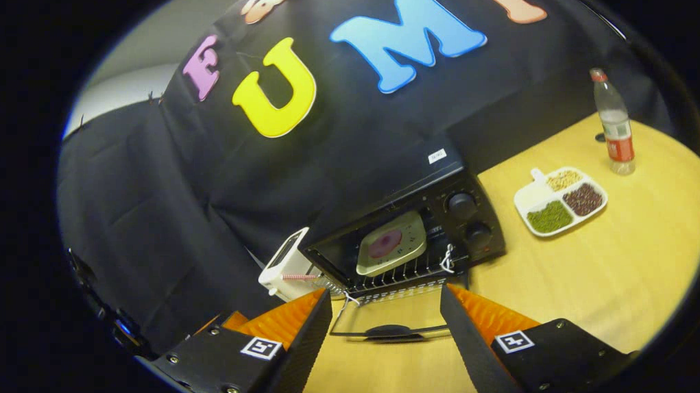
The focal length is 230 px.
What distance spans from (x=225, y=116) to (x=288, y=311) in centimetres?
79.5

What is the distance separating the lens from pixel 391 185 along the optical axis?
14.06 inches

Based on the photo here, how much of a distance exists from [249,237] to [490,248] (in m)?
0.862

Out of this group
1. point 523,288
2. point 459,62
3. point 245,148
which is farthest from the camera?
point 245,148

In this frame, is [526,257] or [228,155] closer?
[526,257]

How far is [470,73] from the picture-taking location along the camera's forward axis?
0.374 m

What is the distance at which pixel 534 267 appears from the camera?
0.717ft

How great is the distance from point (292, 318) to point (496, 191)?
0.510m

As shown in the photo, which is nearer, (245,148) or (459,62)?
(459,62)

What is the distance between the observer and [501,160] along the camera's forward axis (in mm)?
478

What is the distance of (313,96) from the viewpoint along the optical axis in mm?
526

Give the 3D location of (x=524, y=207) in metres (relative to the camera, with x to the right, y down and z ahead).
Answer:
(0.324, 0.023, 0.315)

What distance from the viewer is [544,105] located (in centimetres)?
33.9

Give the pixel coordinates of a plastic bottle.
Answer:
(612,123)

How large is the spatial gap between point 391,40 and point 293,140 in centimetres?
41.3

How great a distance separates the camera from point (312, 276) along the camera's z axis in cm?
46.9

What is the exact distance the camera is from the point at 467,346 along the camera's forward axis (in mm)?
72

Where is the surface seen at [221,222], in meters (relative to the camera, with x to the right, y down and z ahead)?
(-0.577, 0.123, 0.844)
